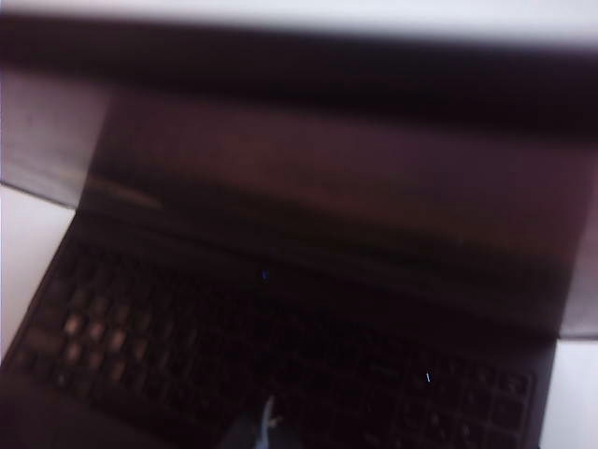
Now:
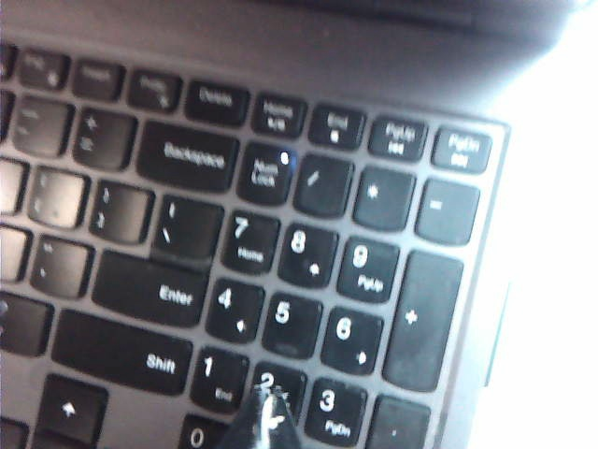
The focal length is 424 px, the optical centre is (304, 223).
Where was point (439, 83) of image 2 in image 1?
[501, 350]
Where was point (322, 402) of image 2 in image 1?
out of view
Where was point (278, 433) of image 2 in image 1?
on the gripper
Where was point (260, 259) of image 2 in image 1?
[415, 424]
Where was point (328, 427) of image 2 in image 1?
out of view
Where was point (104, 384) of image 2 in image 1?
out of view
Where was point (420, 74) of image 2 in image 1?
[492, 345]
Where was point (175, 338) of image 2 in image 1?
out of view
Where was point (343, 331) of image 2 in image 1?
out of view
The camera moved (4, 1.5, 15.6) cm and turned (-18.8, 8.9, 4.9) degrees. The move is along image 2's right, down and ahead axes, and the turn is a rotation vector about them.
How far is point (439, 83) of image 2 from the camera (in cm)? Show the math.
Same point in image 1: (501, 350)
Lens distortion: small
Corrected for the turn = (501, 350) rotated by (18.8, -8.9, -4.9) degrees = (424, 191)
Shift in y = 191 - 83 = 108 px
Pixels from centre = 191 - 223 = -32 px
Depth = (focal length * move down - pixels from centre * move ahead) / shift = (424 * 1.5 - (-32) * 15.6) / 108 = (636 - (-499.2)) / 108 = 1135.2 / 108 = 10.5 cm
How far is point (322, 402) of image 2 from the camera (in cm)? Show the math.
Same point in image 1: out of view, so can't triangulate
Estimated depth ≈ 10.9 cm
